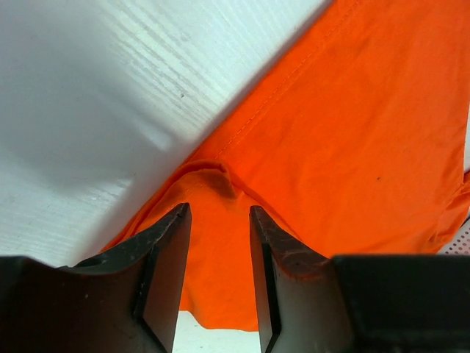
1. Please say if the orange-red fabric at [345, 143] is on the left or right of the tool.
right
2. how far till the fingertips are even with the orange-red fabric at [345, 143]
In cm, please. Roughly is fine.
8 centimetres
